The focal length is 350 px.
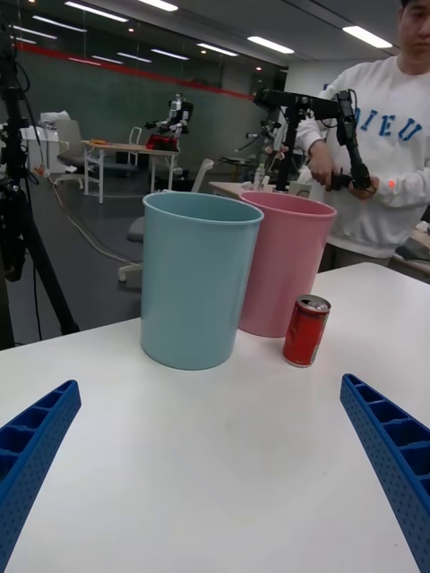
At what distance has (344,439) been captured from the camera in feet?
1.31

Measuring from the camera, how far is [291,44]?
4.89 meters

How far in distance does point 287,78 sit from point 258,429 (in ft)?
20.98

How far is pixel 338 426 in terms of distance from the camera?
41.5 centimetres

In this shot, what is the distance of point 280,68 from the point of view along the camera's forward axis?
558.1cm

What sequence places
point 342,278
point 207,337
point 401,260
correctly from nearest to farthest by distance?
point 207,337, point 342,278, point 401,260

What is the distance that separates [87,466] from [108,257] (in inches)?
103.21

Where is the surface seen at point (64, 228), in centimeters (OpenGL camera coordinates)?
(-137.6, 54.9, -322.5)

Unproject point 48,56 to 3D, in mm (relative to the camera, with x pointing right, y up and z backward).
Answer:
(-2067, 2906, -4371)

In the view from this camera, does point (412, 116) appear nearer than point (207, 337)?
No

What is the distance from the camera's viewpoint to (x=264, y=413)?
1.355 ft

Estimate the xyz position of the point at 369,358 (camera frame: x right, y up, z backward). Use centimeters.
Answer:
(25.0, -11.3, -56.2)

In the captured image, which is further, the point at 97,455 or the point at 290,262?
the point at 290,262

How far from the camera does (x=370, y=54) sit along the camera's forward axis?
4.84 metres

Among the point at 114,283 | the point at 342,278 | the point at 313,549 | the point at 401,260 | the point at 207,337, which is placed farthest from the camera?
the point at 114,283

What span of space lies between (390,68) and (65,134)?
4.07 metres

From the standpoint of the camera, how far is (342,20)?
421.7cm

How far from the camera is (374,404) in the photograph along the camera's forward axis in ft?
0.44

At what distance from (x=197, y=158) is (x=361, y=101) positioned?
4.76 metres

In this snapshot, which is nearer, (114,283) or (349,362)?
(349,362)

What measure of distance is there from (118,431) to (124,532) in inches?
3.88

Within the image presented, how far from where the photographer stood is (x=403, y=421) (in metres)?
0.12

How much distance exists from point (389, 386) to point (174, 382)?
0.31 meters
